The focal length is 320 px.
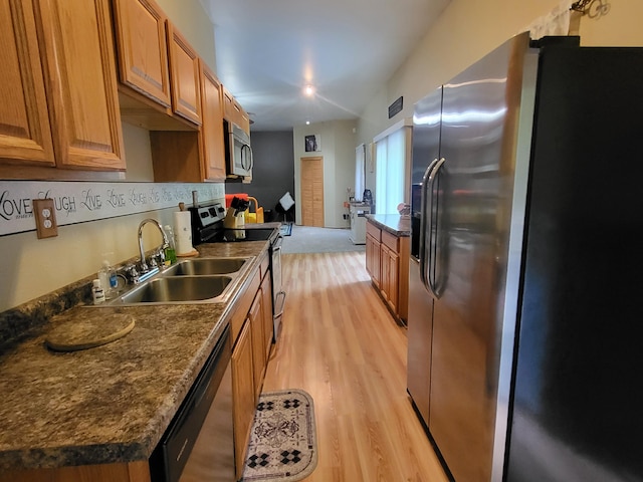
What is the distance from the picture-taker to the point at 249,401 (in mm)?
1660

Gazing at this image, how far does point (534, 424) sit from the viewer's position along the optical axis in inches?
42.8

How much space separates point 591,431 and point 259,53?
15.1ft

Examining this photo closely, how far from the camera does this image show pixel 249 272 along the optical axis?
1.71 meters

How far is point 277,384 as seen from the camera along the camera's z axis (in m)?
2.27

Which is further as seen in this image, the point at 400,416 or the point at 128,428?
the point at 400,416

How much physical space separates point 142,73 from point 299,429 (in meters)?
1.90

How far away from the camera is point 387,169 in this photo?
18.1 feet

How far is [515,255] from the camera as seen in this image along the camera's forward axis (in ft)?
3.35

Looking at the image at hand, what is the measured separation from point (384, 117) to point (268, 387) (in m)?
4.90

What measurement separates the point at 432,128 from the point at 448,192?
376 mm

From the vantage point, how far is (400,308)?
308cm

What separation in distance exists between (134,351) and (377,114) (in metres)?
6.18

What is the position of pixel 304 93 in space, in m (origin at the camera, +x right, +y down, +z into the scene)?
(-0.31, -2.72, 5.99)

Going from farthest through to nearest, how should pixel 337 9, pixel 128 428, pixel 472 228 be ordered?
1. pixel 337 9
2. pixel 472 228
3. pixel 128 428

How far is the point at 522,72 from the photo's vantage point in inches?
37.5

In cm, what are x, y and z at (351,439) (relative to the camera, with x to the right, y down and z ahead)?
(16, 109, 178)

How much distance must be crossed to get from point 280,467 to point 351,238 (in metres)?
5.94

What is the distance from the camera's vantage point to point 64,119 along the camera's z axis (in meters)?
0.81

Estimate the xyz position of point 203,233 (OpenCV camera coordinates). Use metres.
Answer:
(-0.91, -0.06, 2.50)

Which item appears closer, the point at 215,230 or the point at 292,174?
the point at 215,230

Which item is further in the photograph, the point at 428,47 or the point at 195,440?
the point at 428,47

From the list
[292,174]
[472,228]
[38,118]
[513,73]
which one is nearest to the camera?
[38,118]
